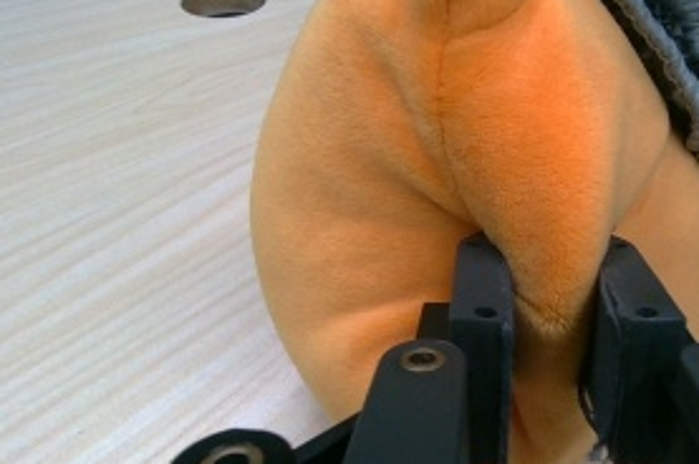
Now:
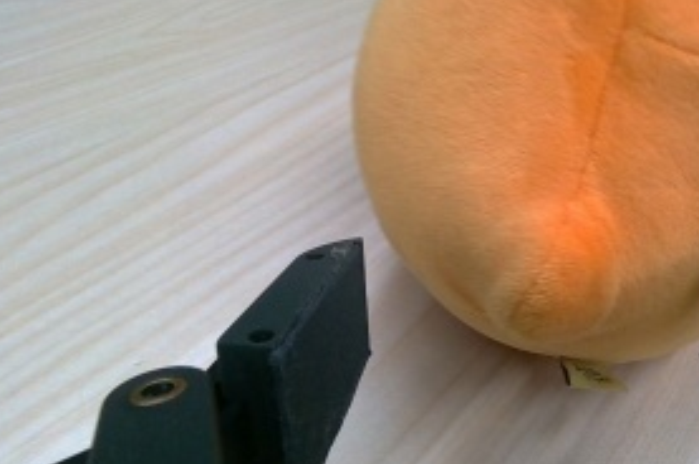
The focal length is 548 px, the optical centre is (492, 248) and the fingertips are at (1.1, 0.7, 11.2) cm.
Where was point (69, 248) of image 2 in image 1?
[36, 320]
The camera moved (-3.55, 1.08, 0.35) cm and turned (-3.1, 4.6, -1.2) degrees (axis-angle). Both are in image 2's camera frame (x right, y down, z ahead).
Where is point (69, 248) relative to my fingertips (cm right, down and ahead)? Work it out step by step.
Same point in image 1: (36, 320)
Lens distortion: small
With the camera's turn undone = (36, 320) rotated by (3.1, -4.6, 1.2) degrees = (-42, 284)
Disparity in x = -42 - 69 = -111 px
Pixels from centre = -42 - 492 = -534 px
Depth = (focal length · move right - pixels from centre · move ahead) / disparity = (548 · (-3.55) - (-534) · 0.35) / (-111) = (-1945.4 - (-186.9)) / (-111) = -1758.5 / (-111) = 15.8 cm
Right of the camera = (x - centre x) · depth / focal length = (69 - 492) · 15.8 / 548 = -12.2 cm
Down from the camera = (y - centre y) · depth / focal length = (248 - 248) · 15.8 / 548 = 0.0 cm
Offset = (right, down, depth) - fingertips = (-12.2, 0.0, 15.8) - (1.1, 0.7, 11.2) = (-13.3, -0.7, 4.6) cm
Between the fingers? no
